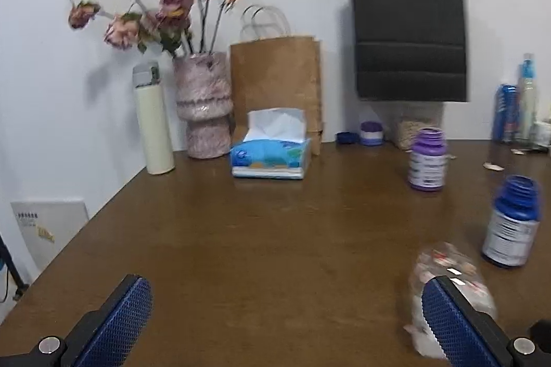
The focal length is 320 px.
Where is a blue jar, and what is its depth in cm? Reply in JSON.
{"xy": [515, 220], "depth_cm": 27.8}
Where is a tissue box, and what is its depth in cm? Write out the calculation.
Position in the image: (275, 159)
Endpoints: (230, 159), (308, 159)
Size in pixels = 308 - 230 = 78 px
True size ~ 14.1 cm
Distance from the camera = focal length * true size / size in pixels = 320 * 14.1 / 78 = 57.8 cm
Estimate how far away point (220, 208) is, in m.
0.486
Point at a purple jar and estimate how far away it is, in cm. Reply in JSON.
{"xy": [428, 161], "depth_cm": 47.9}
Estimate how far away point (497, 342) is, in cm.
6.4
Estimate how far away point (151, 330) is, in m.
0.261
